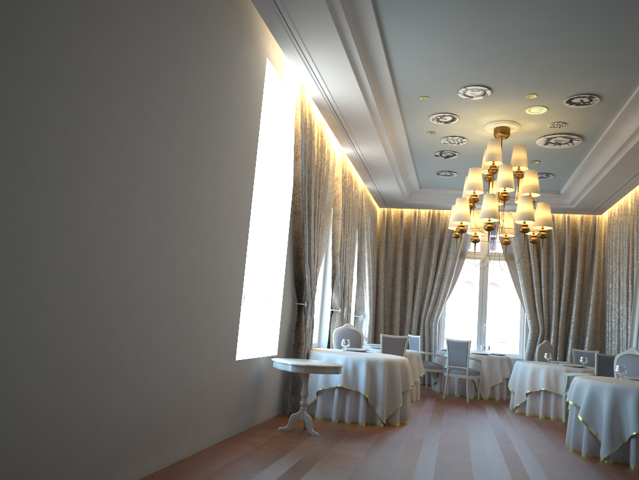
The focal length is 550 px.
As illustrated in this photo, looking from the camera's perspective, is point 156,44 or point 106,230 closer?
point 106,230

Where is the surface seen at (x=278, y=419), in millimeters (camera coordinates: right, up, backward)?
(-504, -2204, -6823)

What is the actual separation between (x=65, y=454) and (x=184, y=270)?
65.9 inches

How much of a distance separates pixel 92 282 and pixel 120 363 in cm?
66

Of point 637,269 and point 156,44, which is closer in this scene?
point 156,44

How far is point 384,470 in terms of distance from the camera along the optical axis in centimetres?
483

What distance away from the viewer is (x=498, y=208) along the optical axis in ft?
24.6

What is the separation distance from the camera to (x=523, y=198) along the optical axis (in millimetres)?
7428

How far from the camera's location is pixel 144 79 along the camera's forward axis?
3.82 metres

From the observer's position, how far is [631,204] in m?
10.4

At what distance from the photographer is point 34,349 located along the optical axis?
9.65 ft

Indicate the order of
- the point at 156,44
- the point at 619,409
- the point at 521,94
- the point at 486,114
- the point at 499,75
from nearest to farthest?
the point at 156,44 < the point at 619,409 < the point at 499,75 < the point at 521,94 < the point at 486,114

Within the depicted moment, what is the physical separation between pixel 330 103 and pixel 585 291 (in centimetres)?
817

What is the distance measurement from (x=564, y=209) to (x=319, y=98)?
734 cm

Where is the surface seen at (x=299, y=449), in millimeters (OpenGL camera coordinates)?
(-195, -2013, -5320)

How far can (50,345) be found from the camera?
10.0ft

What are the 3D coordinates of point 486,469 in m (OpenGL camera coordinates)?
(1.56, -2.14, -5.18)

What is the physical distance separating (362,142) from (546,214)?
2.93 metres

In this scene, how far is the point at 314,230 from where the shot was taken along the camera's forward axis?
7.74 metres

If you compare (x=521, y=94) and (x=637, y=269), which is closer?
(x=521, y=94)

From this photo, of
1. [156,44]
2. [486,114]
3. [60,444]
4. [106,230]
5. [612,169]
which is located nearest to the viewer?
[60,444]

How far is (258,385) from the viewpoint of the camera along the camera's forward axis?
6332 mm

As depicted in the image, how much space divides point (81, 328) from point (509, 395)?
9491 millimetres
